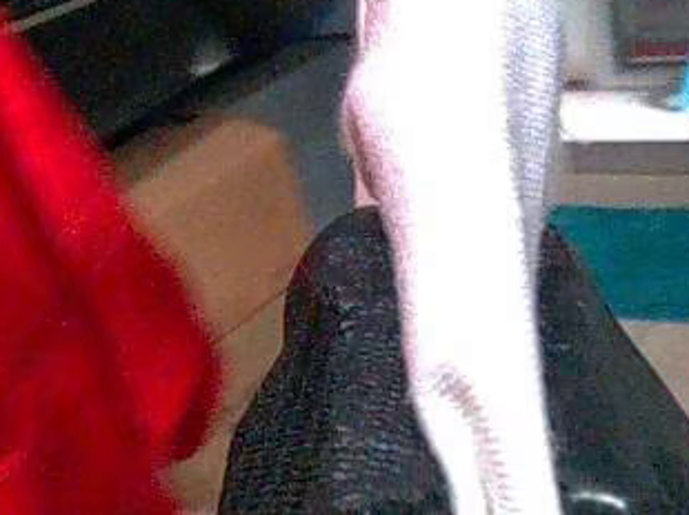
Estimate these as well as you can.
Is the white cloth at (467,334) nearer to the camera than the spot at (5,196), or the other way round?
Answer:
The white cloth at (467,334)
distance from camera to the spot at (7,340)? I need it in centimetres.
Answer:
31.9 cm
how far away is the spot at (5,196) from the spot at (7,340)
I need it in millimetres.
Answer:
51 mm
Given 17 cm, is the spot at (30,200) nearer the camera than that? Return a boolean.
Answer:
False
